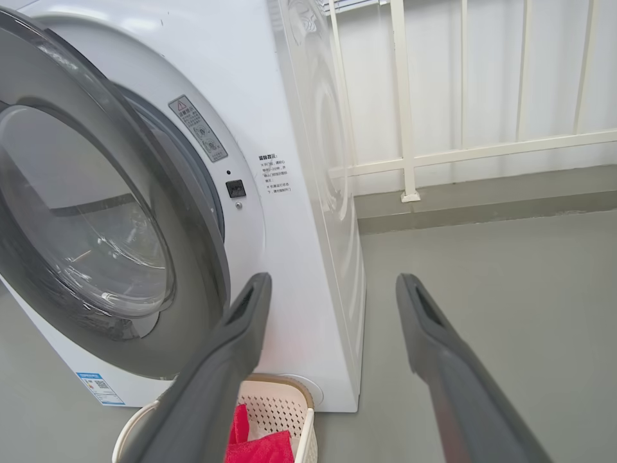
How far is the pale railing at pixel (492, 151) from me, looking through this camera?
1208 mm

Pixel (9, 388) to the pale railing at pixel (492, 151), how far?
1795 mm

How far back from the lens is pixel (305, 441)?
403 mm

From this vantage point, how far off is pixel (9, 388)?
894 mm

